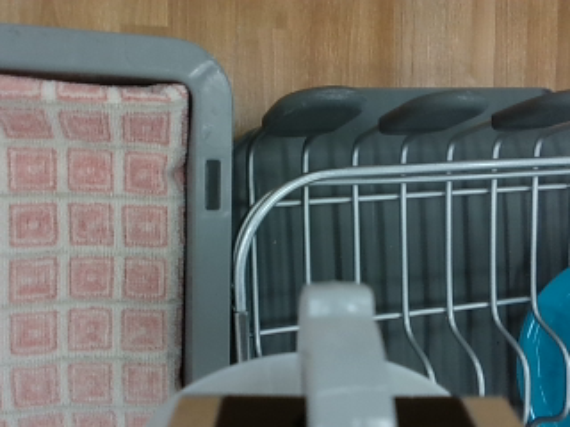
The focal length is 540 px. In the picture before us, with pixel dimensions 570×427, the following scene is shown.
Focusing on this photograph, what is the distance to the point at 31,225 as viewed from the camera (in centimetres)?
22.2

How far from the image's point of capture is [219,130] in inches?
8.67

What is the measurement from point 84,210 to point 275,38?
17.7 cm

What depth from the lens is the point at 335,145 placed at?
33.7 centimetres

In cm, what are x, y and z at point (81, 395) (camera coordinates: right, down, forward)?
(-9.0, 7.8, 23.2)

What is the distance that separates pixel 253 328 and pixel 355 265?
7.0 centimetres

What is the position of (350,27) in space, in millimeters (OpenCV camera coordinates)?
(36, -121, 357)

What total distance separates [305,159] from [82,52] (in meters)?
0.132

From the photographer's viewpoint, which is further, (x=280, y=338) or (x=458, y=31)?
(x=458, y=31)

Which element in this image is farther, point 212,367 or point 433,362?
point 433,362

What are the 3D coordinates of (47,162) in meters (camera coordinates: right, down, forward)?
(-0.100, -0.020, 0.221)

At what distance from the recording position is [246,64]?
0.340 meters

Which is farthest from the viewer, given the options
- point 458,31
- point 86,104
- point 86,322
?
point 458,31

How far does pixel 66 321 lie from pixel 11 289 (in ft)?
0.083

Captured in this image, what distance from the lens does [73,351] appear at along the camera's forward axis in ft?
0.756

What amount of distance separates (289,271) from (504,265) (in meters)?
0.152

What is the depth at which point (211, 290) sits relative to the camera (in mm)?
224

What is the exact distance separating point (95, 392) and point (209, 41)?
0.684 ft

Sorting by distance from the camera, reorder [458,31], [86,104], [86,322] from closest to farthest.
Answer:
1. [86,104]
2. [86,322]
3. [458,31]

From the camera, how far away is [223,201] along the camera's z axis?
0.732 ft

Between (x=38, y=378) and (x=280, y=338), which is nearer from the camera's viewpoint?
(x=38, y=378)

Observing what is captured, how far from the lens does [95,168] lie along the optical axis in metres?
0.224

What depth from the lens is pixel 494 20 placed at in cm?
38.8
